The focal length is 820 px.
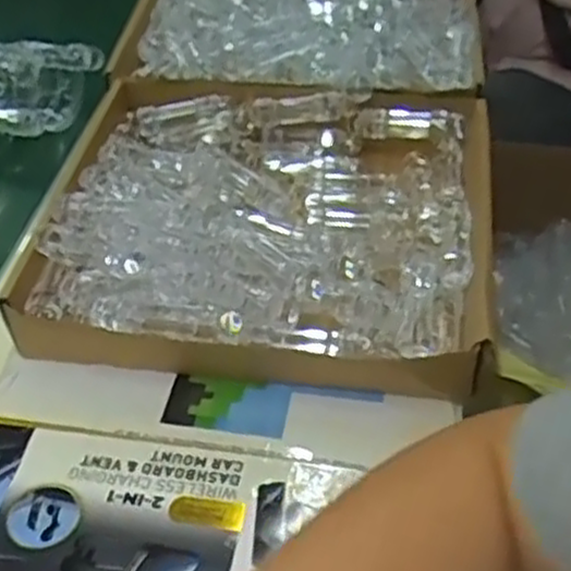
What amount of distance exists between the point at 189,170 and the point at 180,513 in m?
0.261

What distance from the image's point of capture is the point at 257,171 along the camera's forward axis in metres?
0.644

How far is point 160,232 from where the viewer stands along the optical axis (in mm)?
525

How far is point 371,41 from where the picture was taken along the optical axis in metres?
0.716

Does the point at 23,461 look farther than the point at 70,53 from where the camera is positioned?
No

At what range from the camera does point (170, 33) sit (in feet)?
2.377

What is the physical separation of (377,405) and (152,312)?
151 mm

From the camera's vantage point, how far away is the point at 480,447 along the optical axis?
0.380 meters

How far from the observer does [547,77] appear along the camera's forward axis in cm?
91.8

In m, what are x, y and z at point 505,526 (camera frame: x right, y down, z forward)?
(0.096, 0.105, 0.359)

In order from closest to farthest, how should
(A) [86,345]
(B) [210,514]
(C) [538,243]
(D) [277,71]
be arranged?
(B) [210,514] → (A) [86,345] → (D) [277,71] → (C) [538,243]

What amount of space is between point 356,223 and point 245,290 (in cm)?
12.8

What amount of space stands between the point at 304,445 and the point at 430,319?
12.8 cm

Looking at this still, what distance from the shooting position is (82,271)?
51.7 centimetres

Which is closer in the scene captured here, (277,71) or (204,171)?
(204,171)

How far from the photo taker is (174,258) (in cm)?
50.9

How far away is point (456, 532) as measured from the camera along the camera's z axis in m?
0.354

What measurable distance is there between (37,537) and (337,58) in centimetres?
43.0

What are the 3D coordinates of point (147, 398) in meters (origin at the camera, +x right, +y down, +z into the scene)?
(-0.087, 0.071, 0.517)

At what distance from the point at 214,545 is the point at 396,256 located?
23.5 cm

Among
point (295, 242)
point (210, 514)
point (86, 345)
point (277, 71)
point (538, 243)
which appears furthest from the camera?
point (538, 243)

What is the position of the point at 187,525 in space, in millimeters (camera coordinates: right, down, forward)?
(-54, 134, 455)

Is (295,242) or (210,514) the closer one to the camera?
(210,514)
